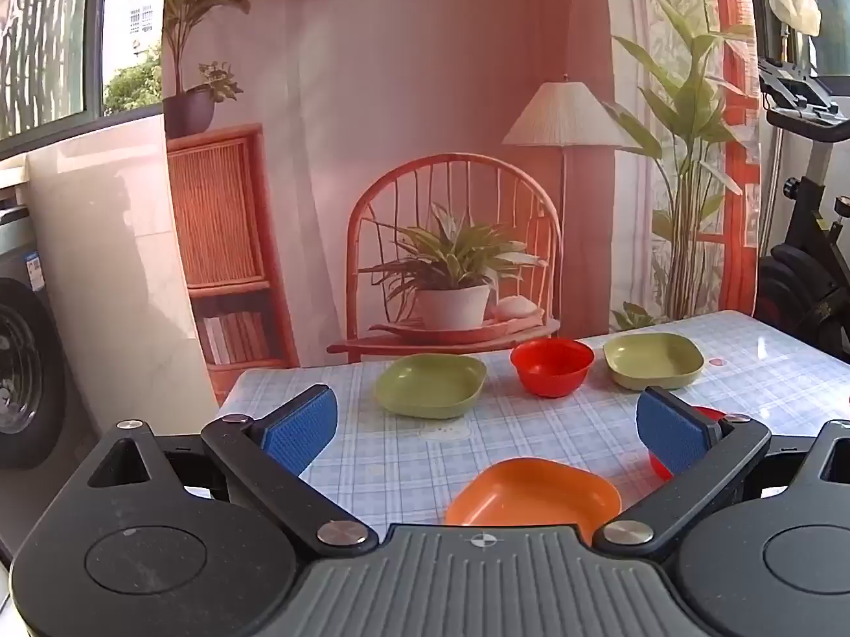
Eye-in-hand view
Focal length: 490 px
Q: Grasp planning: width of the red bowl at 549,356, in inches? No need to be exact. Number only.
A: 4
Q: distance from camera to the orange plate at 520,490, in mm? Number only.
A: 448
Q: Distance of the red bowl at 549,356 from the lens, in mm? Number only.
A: 700
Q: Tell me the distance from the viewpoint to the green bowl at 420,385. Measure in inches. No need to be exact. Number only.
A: 27
